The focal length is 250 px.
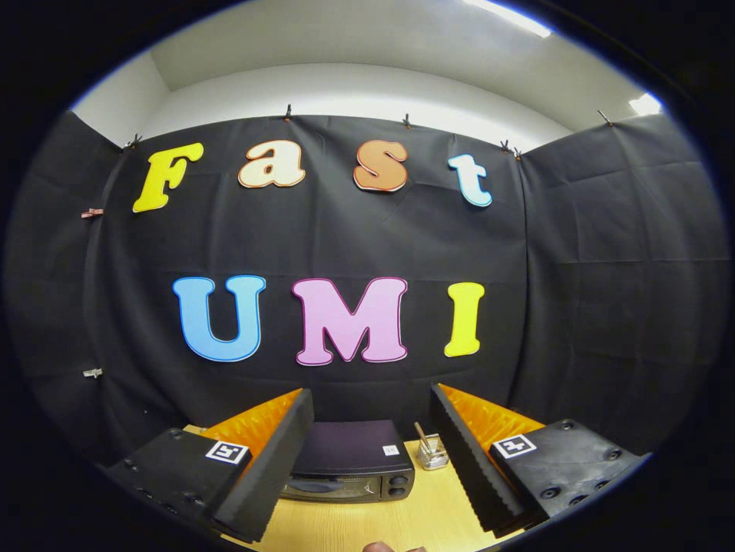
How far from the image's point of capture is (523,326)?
38.42 inches

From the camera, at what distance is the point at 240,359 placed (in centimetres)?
72.9

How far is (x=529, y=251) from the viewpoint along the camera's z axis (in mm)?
1013

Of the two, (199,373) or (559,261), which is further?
(559,261)

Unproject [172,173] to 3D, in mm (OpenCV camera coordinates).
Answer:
(-767, -475, 684)

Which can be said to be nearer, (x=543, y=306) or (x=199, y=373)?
(x=199, y=373)

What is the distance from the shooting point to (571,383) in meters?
0.712

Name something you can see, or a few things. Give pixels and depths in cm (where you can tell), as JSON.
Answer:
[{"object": "pale wooden table", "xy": [425, 514]}, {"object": "small clear glass", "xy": [432, 453]}, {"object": "toaster oven", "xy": [350, 464], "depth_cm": 35.8}]

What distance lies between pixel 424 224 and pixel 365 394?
0.739 metres

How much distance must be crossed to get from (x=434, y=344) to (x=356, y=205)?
63.5 centimetres

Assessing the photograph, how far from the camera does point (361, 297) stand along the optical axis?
2.715ft

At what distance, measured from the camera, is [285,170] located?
0.788m

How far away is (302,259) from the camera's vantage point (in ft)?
2.612

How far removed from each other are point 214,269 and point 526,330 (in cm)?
129.2

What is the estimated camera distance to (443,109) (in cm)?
101.7

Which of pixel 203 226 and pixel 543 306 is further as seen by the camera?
pixel 543 306

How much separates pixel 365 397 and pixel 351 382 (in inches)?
3.63

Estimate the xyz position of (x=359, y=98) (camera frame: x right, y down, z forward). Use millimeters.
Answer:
(-43, -974, 914)
